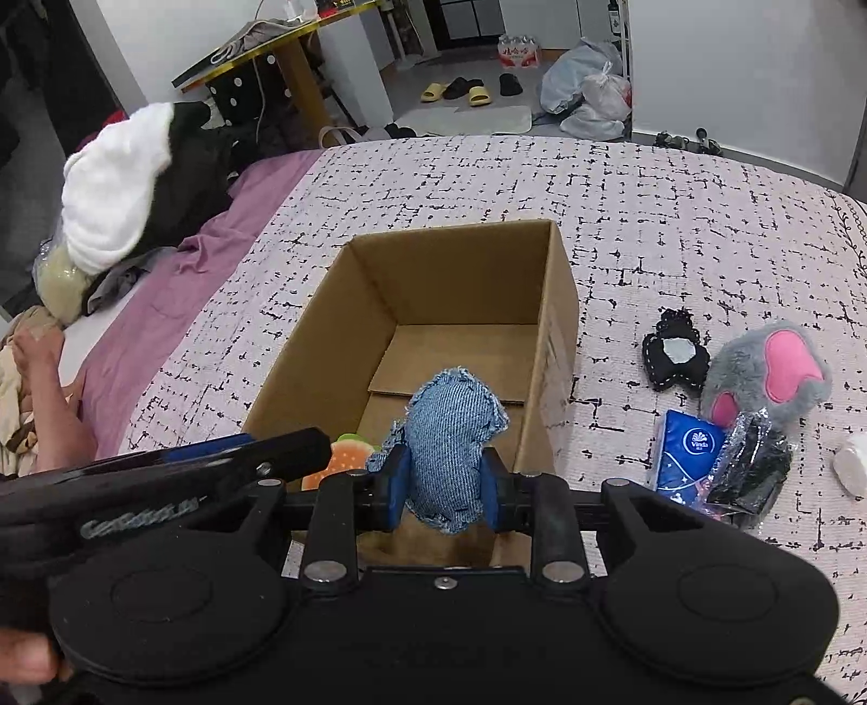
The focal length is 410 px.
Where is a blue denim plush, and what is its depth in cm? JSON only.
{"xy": [453, 415], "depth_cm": 13.8}
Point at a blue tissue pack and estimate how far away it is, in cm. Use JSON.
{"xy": [687, 441], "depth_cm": 21.2}
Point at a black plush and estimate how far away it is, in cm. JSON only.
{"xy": [675, 324], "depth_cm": 27.2}
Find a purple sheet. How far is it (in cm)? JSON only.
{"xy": [149, 329], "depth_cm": 47.3}
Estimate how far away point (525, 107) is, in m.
1.519
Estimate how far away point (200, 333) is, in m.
0.433
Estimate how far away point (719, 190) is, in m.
0.359
